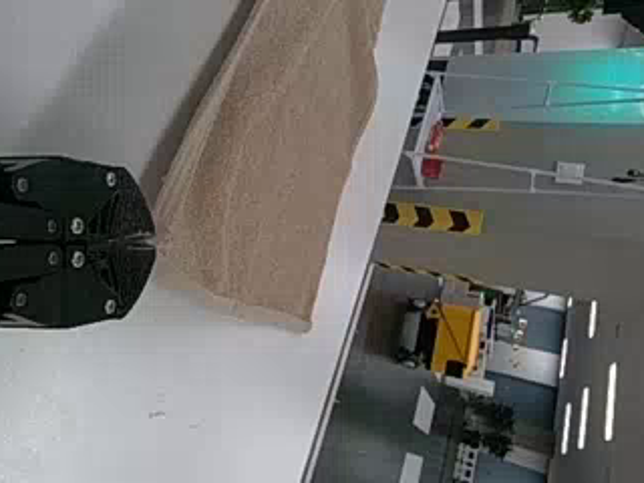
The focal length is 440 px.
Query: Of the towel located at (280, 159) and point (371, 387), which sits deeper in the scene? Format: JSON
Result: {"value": "point (371, 387)"}
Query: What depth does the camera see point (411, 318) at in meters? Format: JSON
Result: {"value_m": 5.04}
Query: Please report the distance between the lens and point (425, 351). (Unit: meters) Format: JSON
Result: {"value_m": 4.75}
